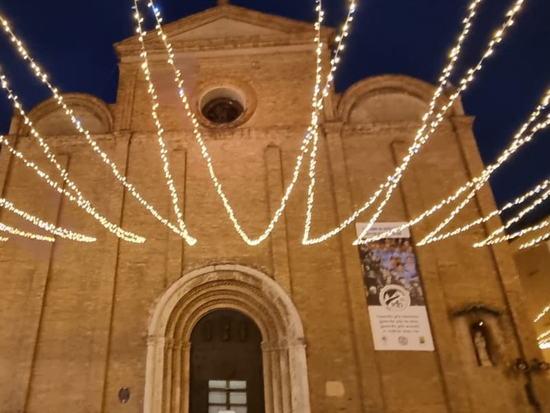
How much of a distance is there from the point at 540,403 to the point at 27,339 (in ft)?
41.8

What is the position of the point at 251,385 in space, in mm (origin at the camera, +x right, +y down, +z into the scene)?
(-729, 4761, 13533)

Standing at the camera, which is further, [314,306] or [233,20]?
[233,20]

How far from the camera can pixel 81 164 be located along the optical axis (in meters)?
15.1

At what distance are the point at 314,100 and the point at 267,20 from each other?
421 cm

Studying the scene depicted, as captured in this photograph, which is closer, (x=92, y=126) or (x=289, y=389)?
(x=289, y=389)

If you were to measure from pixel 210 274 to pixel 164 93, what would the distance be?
6.66 metres

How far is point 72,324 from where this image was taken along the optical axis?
1295 cm

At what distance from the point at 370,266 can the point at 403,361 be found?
2498 millimetres

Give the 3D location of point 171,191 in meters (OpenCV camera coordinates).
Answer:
(-3.19, -0.47, 14.73)

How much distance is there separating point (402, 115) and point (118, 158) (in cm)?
915

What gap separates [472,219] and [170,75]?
34.0 feet

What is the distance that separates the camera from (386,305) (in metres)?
13.8

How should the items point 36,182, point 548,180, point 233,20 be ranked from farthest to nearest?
point 233,20 → point 36,182 → point 548,180

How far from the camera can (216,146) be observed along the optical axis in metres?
15.8

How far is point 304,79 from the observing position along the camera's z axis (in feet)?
56.4

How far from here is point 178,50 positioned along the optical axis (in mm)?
17290

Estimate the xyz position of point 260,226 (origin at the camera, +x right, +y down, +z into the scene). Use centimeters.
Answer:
(-50, 56, 1454)

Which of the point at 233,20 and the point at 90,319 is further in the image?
the point at 233,20

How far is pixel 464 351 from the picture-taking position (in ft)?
44.3

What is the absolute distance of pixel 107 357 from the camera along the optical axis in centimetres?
1258

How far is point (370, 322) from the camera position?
1358 cm

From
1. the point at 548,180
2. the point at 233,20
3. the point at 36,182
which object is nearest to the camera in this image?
the point at 548,180
